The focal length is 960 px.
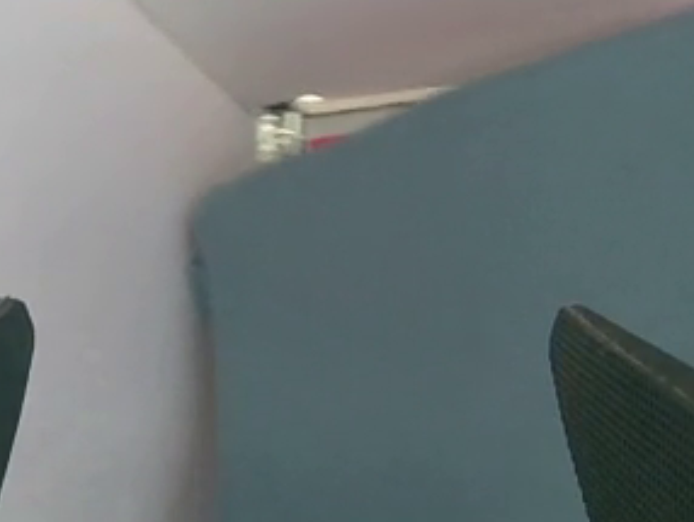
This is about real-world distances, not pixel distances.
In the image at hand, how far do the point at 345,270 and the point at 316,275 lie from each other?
13mm

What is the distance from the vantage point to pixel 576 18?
440 mm

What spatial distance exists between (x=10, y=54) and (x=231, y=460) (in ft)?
0.61

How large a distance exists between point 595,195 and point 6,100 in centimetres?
22.9

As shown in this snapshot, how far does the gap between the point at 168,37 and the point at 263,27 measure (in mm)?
47

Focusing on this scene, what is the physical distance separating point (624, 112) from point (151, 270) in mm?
212

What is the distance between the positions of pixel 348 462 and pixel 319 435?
0.02m

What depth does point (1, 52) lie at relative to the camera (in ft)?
1.07

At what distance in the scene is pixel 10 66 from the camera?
33.2 centimetres

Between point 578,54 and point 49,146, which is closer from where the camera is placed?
point 49,146

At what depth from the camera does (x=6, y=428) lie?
0.455 ft

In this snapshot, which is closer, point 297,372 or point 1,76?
point 1,76

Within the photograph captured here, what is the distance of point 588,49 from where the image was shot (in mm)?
398

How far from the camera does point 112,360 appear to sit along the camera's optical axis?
382 millimetres

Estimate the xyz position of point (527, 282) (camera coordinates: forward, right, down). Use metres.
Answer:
(0.384, 0.071, 0.008)

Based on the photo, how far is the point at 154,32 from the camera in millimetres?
441

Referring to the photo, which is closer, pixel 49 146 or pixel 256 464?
pixel 49 146

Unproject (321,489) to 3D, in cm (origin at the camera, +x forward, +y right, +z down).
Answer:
(38.6, -1.1, 9.1)

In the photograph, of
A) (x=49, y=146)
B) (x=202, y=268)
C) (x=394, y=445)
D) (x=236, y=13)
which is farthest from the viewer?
(x=202, y=268)

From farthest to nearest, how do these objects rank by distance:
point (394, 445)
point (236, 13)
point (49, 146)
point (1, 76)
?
point (236, 13) > point (394, 445) > point (49, 146) > point (1, 76)

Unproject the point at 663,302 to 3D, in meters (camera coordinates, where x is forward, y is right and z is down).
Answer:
(0.367, 0.119, 0.015)

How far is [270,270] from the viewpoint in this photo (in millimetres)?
422

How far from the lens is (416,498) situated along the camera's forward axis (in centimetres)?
37.1
